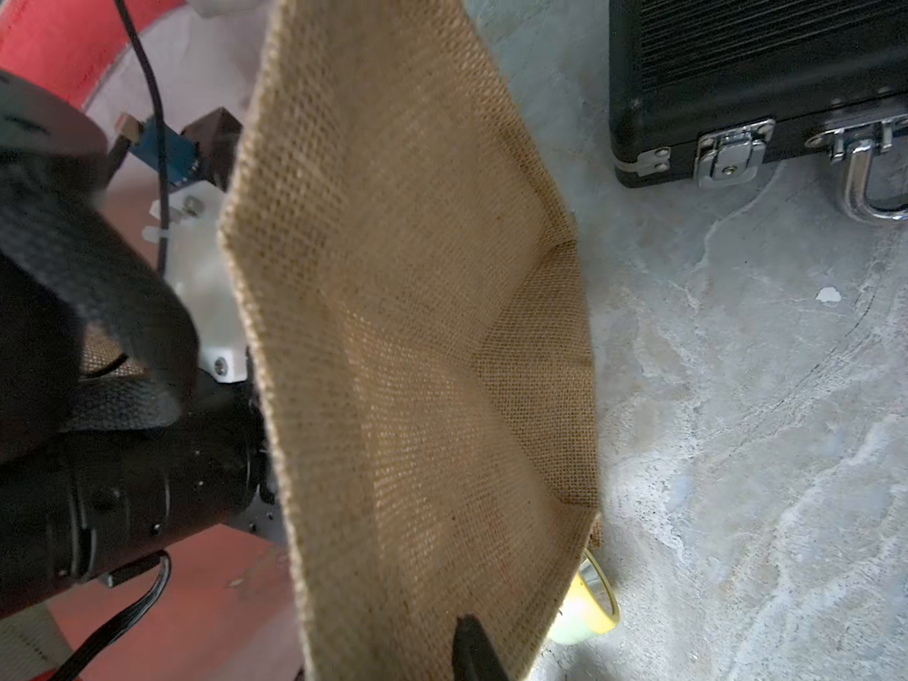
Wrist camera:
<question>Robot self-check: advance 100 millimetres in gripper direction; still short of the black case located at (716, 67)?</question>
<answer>Yes</answer>
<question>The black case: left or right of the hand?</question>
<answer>right</answer>
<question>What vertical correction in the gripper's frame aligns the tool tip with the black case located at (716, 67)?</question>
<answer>120 millimetres up</answer>
